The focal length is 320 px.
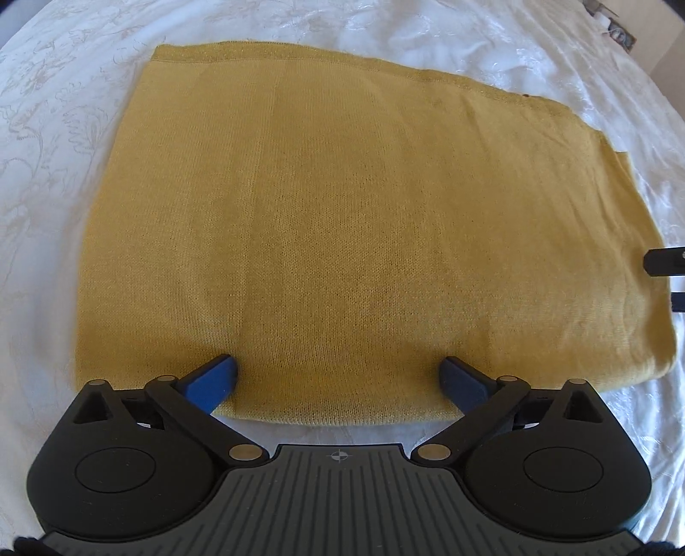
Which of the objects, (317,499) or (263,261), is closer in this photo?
(317,499)

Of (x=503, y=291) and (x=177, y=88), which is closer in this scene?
(x=503, y=291)

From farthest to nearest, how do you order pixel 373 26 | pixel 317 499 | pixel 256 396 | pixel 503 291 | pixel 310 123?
pixel 373 26 > pixel 310 123 > pixel 503 291 > pixel 256 396 > pixel 317 499

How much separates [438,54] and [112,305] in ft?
0.99

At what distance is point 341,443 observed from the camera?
12.0cm

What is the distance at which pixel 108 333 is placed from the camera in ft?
0.40

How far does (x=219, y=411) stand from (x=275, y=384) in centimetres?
2.7

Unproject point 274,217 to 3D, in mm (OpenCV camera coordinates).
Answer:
(-30, -32, 146)

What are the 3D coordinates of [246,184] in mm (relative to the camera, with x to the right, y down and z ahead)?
(-46, -51, 150)

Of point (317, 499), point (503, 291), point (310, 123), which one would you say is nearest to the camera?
point (317, 499)

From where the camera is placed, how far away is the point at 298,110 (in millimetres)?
169

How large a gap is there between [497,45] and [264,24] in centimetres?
24.4

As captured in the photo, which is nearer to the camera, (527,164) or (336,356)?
(336,356)

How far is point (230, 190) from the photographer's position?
149 mm

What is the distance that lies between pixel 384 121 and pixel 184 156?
11.9 cm

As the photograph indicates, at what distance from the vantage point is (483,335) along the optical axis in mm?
137

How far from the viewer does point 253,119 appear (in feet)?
0.54

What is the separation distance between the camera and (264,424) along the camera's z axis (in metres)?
0.12

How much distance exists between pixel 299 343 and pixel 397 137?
128 mm

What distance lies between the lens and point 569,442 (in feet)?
0.17

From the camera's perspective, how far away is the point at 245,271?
0.449 ft

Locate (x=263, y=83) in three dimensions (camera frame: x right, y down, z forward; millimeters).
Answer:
(-49, -132, 174)

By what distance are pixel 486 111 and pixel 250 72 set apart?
172mm
